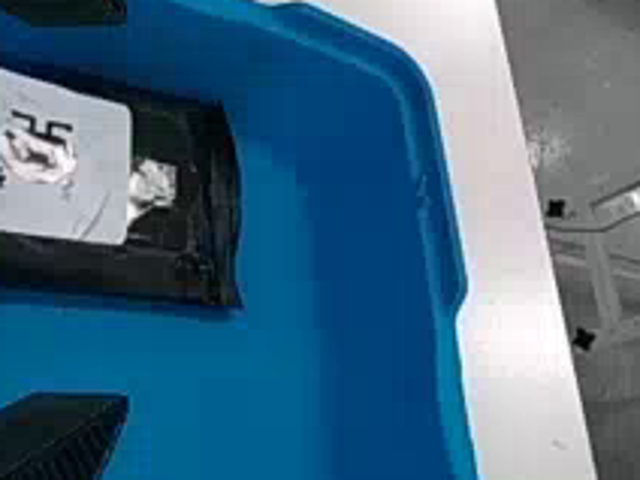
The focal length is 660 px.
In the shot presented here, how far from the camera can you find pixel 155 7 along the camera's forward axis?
0.798 ft

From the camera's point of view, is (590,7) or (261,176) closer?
(261,176)

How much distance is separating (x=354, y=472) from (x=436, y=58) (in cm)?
29.3

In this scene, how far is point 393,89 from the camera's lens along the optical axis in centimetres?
30.0

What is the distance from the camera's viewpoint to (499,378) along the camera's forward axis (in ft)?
1.250

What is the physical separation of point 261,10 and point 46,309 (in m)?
0.142

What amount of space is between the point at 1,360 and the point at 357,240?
5.92 inches

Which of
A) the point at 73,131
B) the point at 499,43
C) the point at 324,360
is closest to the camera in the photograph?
the point at 73,131

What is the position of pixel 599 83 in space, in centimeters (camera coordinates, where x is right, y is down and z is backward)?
(106.9, -60.2, -240.8)

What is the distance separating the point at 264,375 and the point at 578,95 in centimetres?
228.6

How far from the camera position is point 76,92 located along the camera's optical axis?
0.847 ft

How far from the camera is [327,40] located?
0.921ft

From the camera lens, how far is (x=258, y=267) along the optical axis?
0.302 meters

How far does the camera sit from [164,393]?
0.260 meters

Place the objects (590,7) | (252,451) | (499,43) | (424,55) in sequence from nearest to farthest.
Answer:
1. (252,451)
2. (424,55)
3. (499,43)
4. (590,7)

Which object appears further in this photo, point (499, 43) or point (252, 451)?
point (499, 43)

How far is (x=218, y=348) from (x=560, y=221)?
1.085 metres

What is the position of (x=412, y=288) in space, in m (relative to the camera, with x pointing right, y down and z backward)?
(0.039, 0.020, -0.275)

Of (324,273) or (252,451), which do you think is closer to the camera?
(252,451)

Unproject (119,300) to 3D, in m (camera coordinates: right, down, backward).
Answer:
(-0.077, 0.023, -0.260)

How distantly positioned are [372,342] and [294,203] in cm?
8.2

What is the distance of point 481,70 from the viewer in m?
0.480

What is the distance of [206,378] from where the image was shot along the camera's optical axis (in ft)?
0.891
